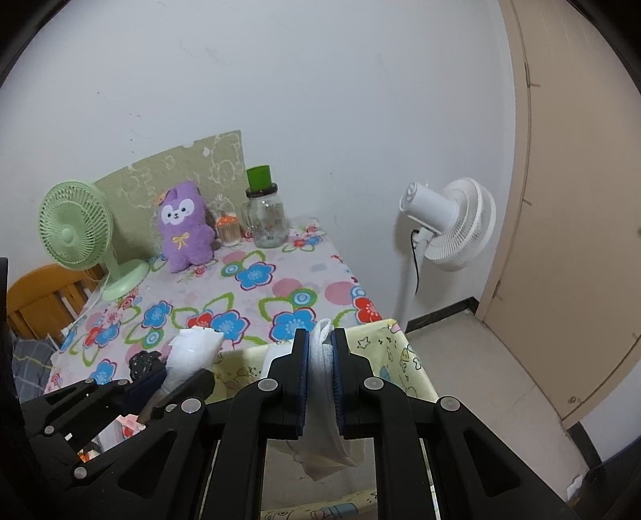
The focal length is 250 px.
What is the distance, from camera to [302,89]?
50.5 centimetres

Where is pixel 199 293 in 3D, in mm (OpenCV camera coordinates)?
(-241, 39, 459)

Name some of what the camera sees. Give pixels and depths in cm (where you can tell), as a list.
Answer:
- yellow patterned cloth (385, 348): 23.7 cm
- white soft cloth (322, 400): 10.2 cm
- door (580, 239)

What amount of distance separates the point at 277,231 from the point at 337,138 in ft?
1.036

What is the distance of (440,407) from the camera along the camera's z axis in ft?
0.203

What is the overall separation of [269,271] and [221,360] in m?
0.303

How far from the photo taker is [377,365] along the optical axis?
254mm

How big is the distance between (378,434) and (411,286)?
1.009 metres

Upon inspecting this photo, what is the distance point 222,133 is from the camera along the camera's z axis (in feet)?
1.712

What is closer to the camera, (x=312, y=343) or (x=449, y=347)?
(x=312, y=343)

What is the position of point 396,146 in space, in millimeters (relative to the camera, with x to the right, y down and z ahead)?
(237, -388, 653)

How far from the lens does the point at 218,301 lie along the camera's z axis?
17.01 inches

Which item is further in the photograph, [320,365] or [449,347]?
[449,347]

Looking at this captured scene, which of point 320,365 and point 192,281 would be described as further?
point 192,281

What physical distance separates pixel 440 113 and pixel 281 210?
24.24 inches

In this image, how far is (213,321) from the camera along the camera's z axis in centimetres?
38.8

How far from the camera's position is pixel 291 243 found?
0.585m

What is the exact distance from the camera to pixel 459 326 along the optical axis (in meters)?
1.210
